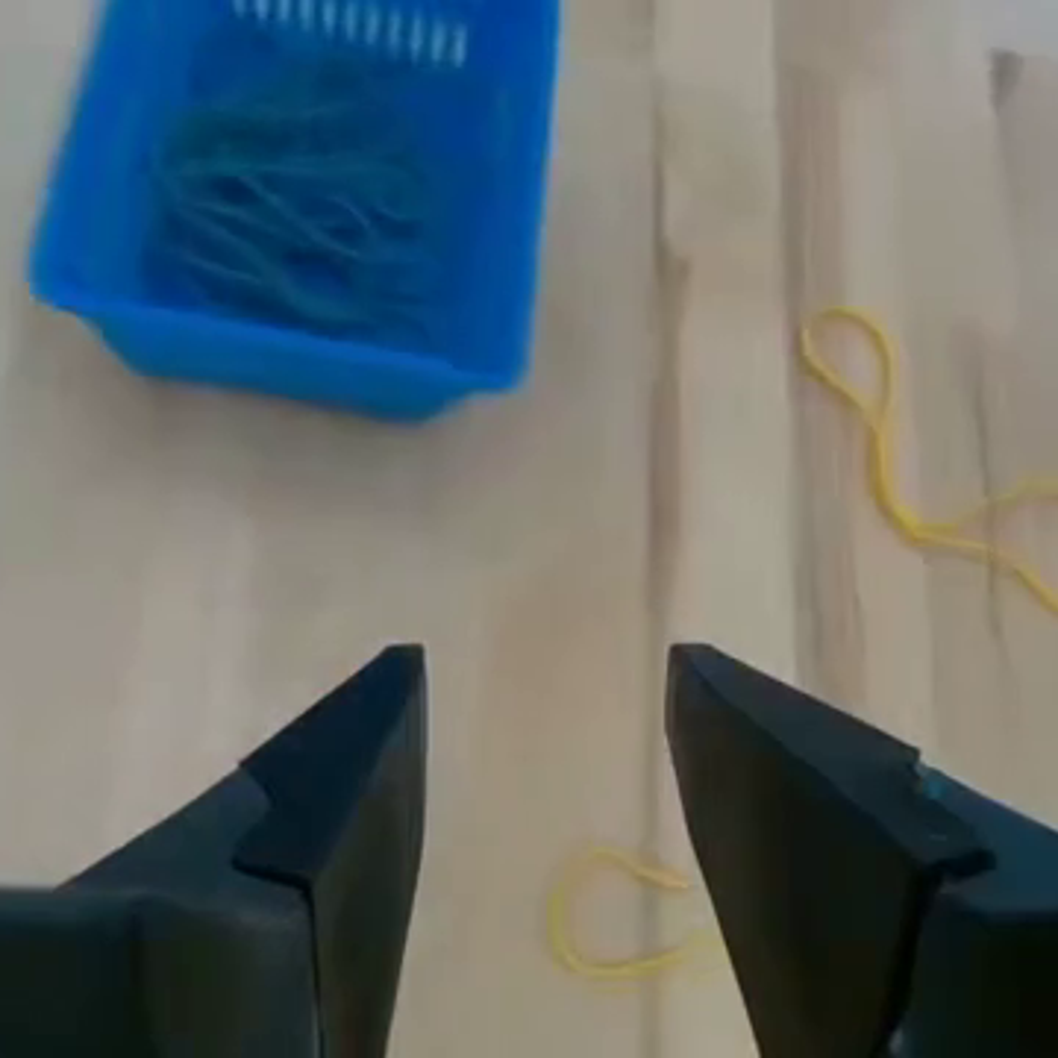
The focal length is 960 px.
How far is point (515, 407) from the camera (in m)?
0.286
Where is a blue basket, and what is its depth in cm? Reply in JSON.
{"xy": [462, 54], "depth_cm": 30.1}
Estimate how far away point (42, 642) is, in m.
0.238
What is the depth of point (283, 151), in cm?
27.9
